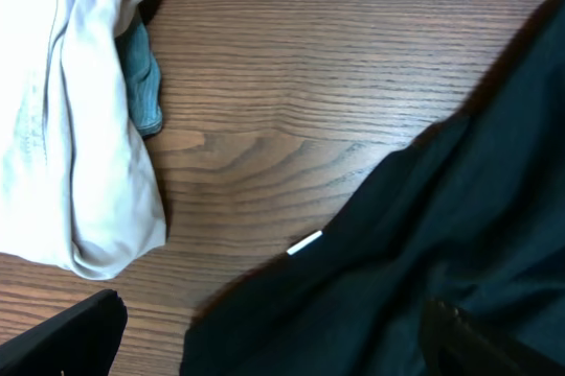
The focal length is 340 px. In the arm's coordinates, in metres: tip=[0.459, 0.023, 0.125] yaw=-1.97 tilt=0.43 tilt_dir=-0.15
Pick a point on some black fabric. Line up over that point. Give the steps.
Black fabric: at (467, 228)
Spot straight below the gripper: (293, 233)
Error right in the image ~ 0.102 m
Error up in the image ~ 0.008 m
Image right, in the arm's axes = (cos(yaw), sin(yaw)) = (cos(-1.97), sin(-1.97)) = (-0.389, -0.921)
Image up, in the arm's axes = (-sin(yaw), cos(yaw)) = (0.921, -0.389)
Move = error right * image right + error up * image up = 0.102 * (-0.389, -0.921) + 0.008 * (0.921, -0.389) = (-0.032, -0.097) m
Target = tip + move = (0.459, 0.023) + (-0.032, -0.097) = (0.427, -0.074) m
Length of the move = sqrt((-0.032)**2 + (-0.097)**2) = 0.102 m
Lined up before the move (within 0.02 m)? 0.102 >= 0.02, so no
